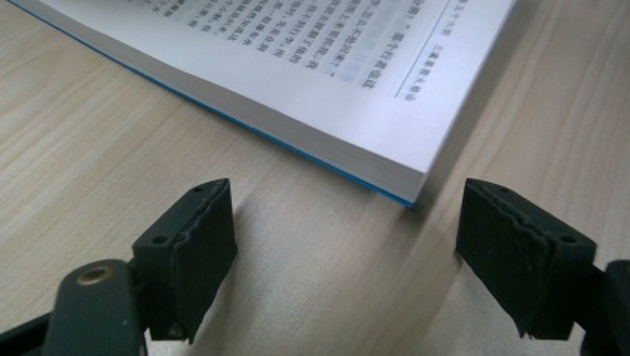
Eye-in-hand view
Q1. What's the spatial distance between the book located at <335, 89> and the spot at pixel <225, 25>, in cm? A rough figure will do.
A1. 6

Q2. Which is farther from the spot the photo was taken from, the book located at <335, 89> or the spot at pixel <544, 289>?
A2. book located at <335, 89>

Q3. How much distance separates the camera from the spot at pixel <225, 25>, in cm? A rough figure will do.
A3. 14

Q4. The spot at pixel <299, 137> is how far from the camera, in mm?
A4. 110

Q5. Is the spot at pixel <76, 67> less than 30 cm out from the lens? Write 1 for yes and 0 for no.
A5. 1

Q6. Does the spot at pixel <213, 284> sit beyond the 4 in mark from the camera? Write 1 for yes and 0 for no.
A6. 0

